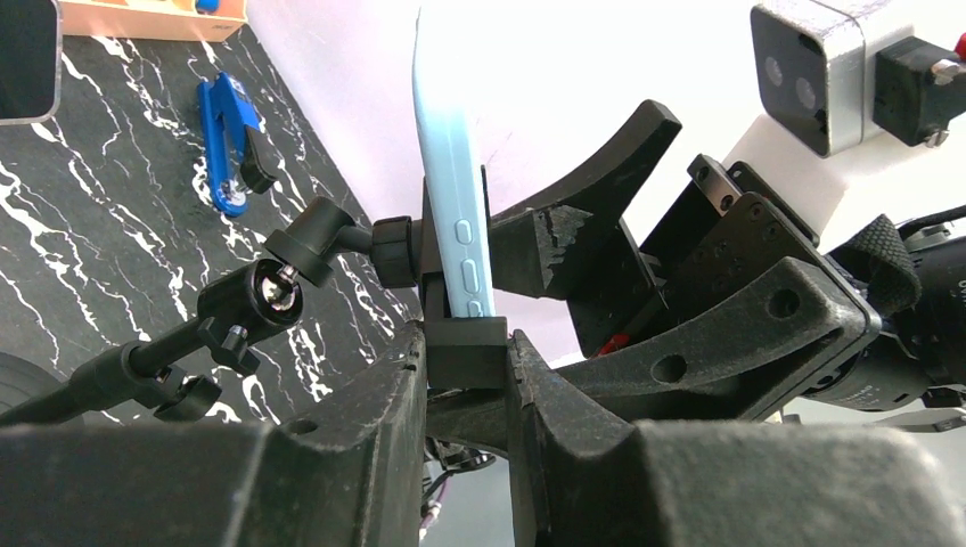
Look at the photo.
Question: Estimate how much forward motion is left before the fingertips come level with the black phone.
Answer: Approximately 7.4 in.

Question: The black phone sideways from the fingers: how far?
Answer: Something like 9.6 in to the left.

